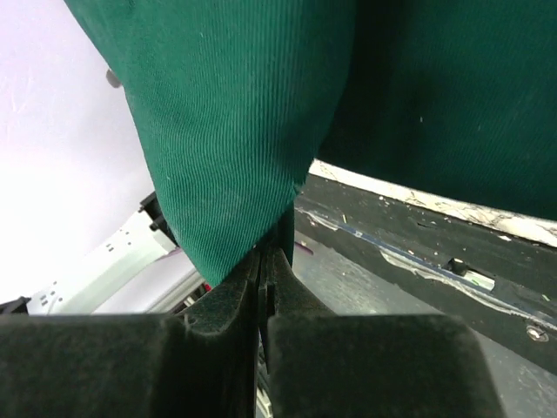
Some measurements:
Find out if the point at (259, 56) is farther than 2 in from the camera
(yes/no) Yes.
For this image, determine the depth of the point at (95, 94). Report lengths in inches. Round it. 26 in.
In this picture, how far from the camera is the point at (472, 205) (inches)? Round it. 8 in.
How far is the point at (412, 70) from where the picture was taken (inches)? Round it. 6 in.
quick q: the point at (432, 250) under 20 in from the cam? (yes/no) Yes.
The point at (360, 204) to the point at (259, 56), how far (inches)? Round it. 8 in.
The point at (123, 284) or the point at (360, 204): which one is nearer the camera? The point at (360, 204).
What is the Euclidean distance between the point at (472, 205) and the point at (123, 284) (inches)? Round it. 18 in.
